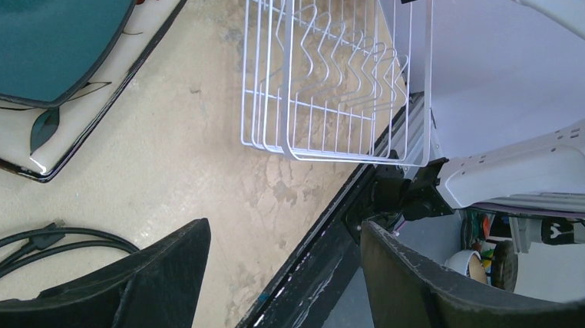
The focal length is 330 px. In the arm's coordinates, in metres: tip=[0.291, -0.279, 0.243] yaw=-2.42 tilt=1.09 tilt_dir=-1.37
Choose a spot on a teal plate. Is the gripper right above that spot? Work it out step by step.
Teal plate: at (40, 39)
Where the gripper would land: (123, 201)
Gap right in the picture: about -0.073 m
Gap up in the picture: about 0.115 m
Picture right, in the arm's axes = (cos(yaw), sin(yaw)) = (cos(-2.42), sin(-2.42)) = (-0.751, -0.661)
Picture up, in the arm's axes = (-sin(yaw), cos(yaw)) = (0.661, -0.751)
Move = gap right * picture right + gap up * picture up = -0.073 * (-0.751, -0.661) + 0.115 * (0.661, -0.751) = (0.131, -0.038) m
Goal = tip + move = (0.291, -0.279) + (0.131, -0.038) = (0.422, -0.317) m
Distance to move = sqrt(0.131^2 + (-0.038)^2) = 0.136 m
Lined up (within 0.02 m)? 0.136 >= 0.02, so no
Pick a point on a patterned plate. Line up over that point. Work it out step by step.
Patterned plate: at (1, 135)
Where the gripper would land: (123, 201)
Gap right in the picture: about -0.090 m
Gap up in the picture: about 0.049 m
Picture right, in the arm's axes = (cos(yaw), sin(yaw)) = (cos(-2.42), sin(-2.42)) = (-0.751, -0.661)
Picture up, in the arm's axes = (-sin(yaw), cos(yaw)) = (0.661, -0.751)
Move = gap right * picture right + gap up * picture up = -0.090 * (-0.751, -0.661) + 0.049 * (0.661, -0.751) = (0.100, 0.023) m
Goal = tip + move = (0.291, -0.279) + (0.100, 0.023) = (0.391, -0.256) m
Distance to move = sqrt(0.100^2 + 0.023^2) = 0.103 m
Lined up before the move (within 0.02 m)? 0.103 >= 0.02, so no
